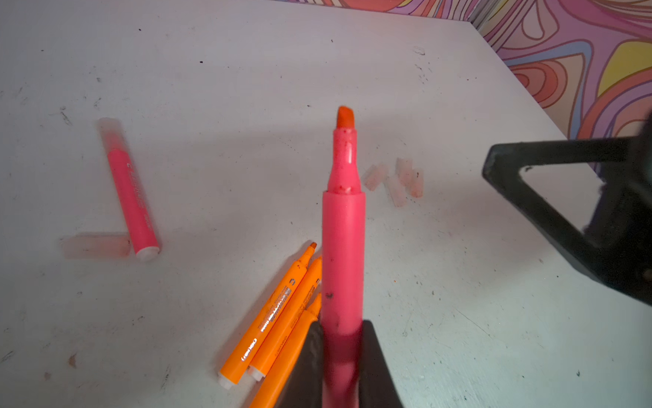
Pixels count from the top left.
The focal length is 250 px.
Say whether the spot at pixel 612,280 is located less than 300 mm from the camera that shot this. Yep.
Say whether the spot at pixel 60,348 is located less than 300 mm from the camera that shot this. Yep.
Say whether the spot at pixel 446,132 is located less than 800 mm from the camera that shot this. Yep.
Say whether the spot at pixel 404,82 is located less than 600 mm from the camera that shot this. Yep.
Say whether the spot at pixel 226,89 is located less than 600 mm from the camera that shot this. Yep.
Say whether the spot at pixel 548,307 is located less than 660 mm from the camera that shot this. Yep.
